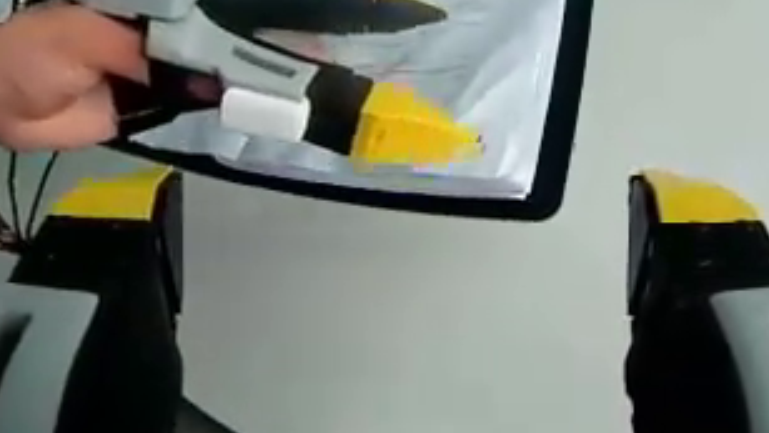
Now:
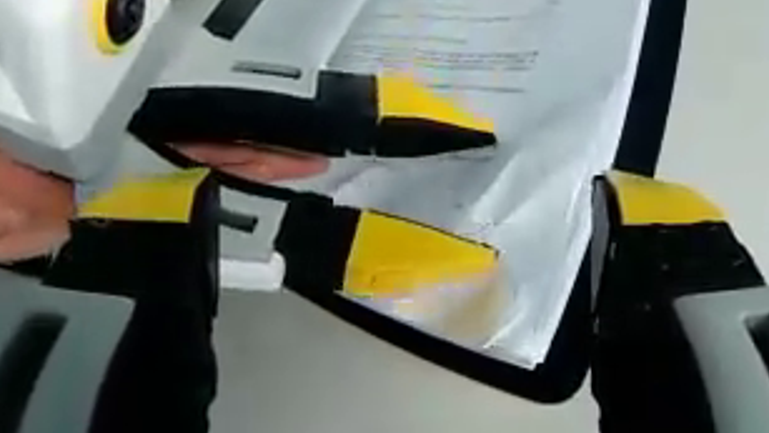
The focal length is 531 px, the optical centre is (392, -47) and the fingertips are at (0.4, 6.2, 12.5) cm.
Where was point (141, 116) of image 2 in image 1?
out of view
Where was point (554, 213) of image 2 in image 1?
[517, 95]
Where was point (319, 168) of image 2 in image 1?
[329, 48]
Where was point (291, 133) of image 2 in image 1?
[310, 15]
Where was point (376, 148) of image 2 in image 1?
[369, 26]
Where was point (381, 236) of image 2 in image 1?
[387, 97]
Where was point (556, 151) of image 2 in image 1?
[511, 57]
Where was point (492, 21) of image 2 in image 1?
out of view
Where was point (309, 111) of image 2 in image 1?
out of view
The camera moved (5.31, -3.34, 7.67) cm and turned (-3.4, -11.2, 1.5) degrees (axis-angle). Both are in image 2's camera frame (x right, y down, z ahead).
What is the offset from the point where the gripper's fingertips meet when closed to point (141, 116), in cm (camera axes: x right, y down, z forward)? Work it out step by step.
Same point in image 1: out of view, so can't triangulate
Depth by eye ~ 15.8 cm
Right of the camera ~ -8.5 cm
Down from the camera ~ 5.5 cm
Offset = (right, down, depth) - fingertips = (-8.5, 5.5, 15.8) - (0.4, 6.2, 12.5) = (-8.9, -0.7, 3.3) cm
Between the fingers? no
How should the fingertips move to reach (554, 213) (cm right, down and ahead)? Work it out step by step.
Same point in image 1: (517, 95)
Lens distortion: too large to triangulate
Depth by eye ~ 15.1 cm
Right of the camera ~ 5.2 cm
Down from the camera ~ 8.4 cm
Offset = (right, down, depth) - fingertips = (5.2, 8.4, 15.1) - (0.4, 6.2, 12.5) = (4.8, 2.2, 2.6) cm
Between the fingers? no
